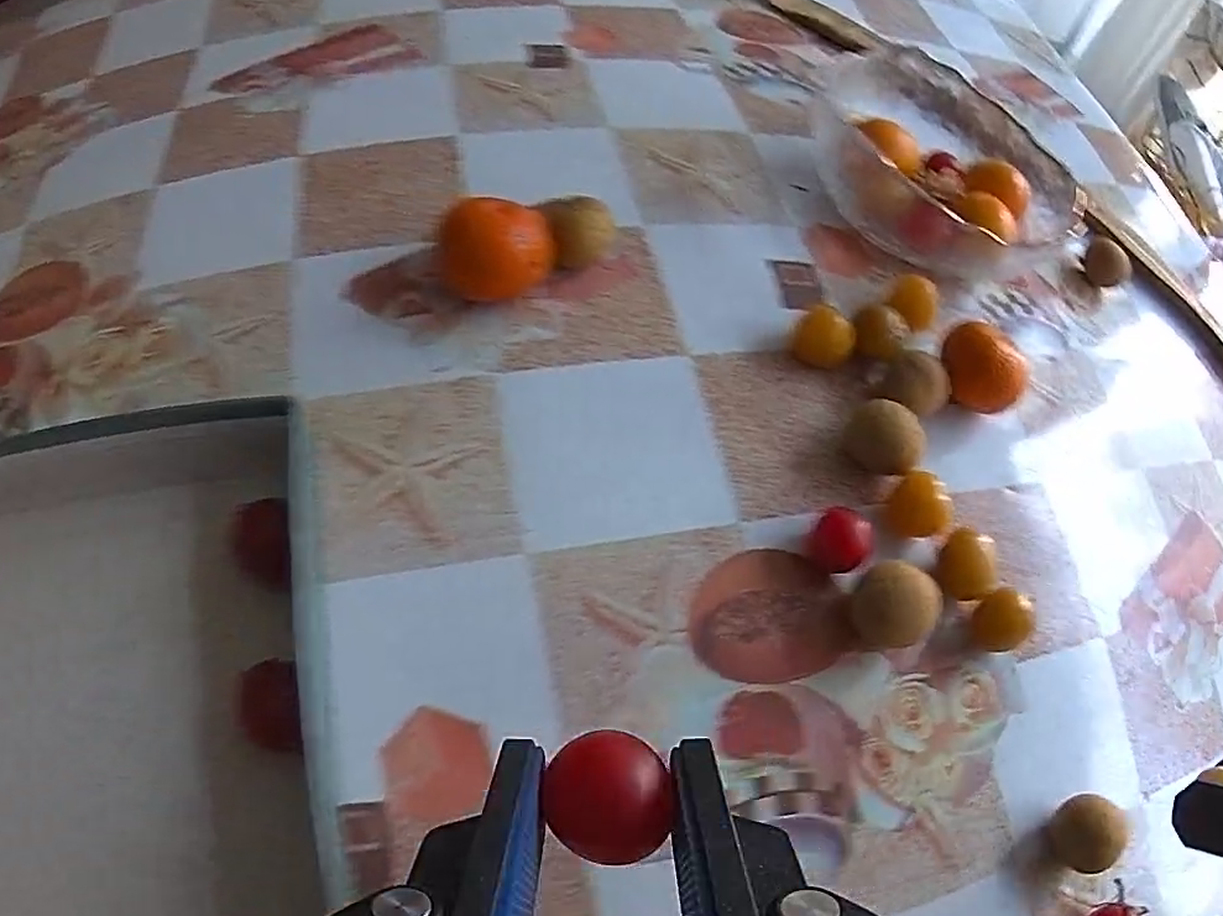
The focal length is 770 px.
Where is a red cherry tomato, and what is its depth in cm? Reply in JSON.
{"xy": [604, 790], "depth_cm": 11.2}
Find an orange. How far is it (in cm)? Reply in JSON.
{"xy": [494, 249], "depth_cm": 22.7}
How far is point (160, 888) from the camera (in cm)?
16.6
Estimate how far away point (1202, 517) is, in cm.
27.2
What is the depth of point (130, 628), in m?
0.191
